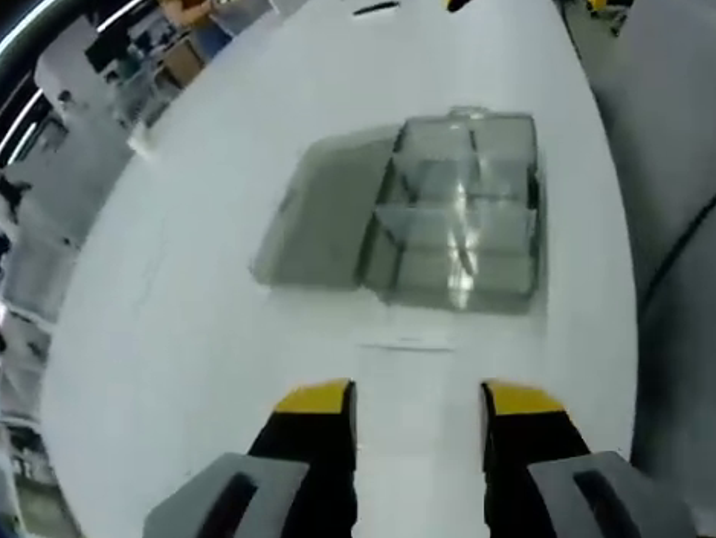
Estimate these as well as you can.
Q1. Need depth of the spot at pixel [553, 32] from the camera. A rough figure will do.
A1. About 33 cm

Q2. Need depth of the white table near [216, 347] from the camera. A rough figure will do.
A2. About 31 cm

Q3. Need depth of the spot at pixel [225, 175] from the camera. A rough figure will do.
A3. About 45 cm

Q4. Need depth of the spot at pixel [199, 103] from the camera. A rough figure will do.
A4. About 74 cm

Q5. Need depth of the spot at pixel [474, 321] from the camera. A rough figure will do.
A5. About 22 cm

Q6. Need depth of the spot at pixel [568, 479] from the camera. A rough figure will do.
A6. About 5 cm

